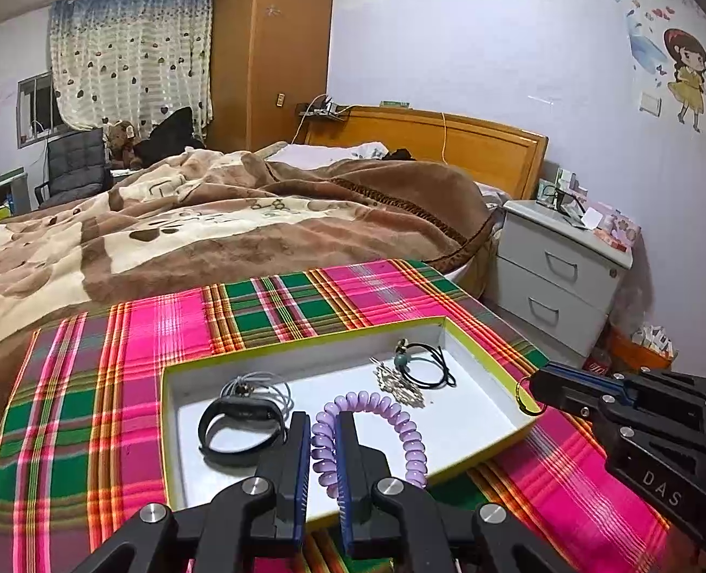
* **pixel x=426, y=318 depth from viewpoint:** 0.335 m.
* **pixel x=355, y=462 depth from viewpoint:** 0.084 m.
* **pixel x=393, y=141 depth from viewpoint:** 1.572 m.
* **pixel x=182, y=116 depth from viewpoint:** 2.032 m.
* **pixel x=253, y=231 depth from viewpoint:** 0.753 m.
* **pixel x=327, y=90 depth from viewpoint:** 1.946 m.
